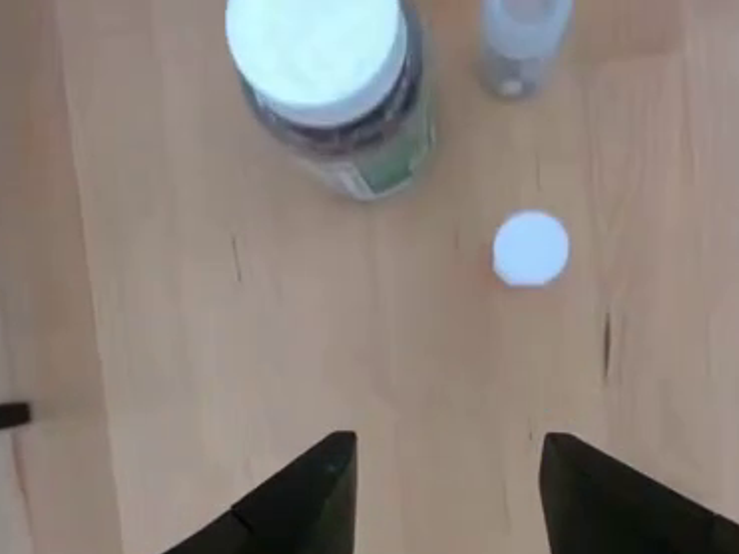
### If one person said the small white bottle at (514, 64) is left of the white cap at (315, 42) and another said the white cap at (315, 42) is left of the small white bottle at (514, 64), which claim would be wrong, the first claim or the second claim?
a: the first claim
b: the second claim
a

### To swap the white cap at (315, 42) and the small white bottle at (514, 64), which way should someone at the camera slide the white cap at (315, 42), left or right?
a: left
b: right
b

